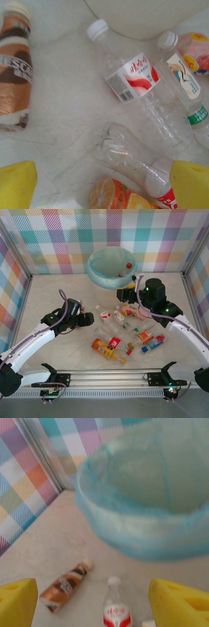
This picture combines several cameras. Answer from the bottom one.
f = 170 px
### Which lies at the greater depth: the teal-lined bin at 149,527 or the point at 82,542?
The point at 82,542

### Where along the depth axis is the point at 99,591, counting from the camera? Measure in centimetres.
44.5 cm

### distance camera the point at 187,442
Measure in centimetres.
32.3 cm

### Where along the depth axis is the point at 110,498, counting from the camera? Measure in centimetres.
22.8 cm

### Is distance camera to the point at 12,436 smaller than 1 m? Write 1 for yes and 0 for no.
1

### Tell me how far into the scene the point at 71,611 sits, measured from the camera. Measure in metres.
0.428 m

